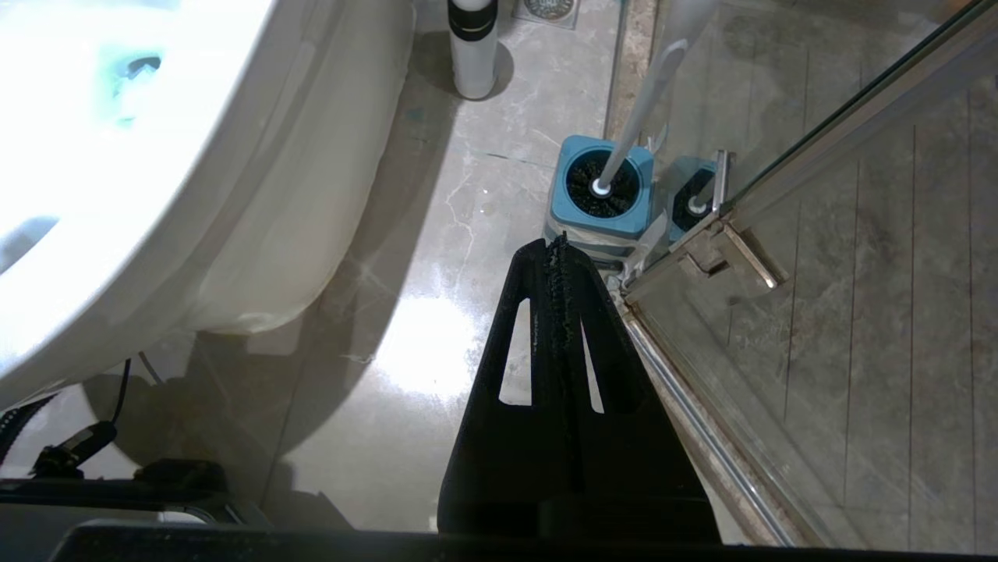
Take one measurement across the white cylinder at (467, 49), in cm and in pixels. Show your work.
Actual size ≈ 5.7 cm
Opposite edges: (451, 49), (496, 49)
Size in pixels = 496 - 451 = 45 px
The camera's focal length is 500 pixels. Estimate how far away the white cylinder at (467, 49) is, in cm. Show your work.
Depth = focal length × actual size / size in pixels = 500 × 5.7 / 45 = 63.3 cm
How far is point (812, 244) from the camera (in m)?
0.299
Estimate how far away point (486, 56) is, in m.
0.657
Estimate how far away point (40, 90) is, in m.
0.434
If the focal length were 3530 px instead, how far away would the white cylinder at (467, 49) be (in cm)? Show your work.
Depth = focal length × actual size / size in pixels = 3530 × 5.7 / 45 = 447.1 cm
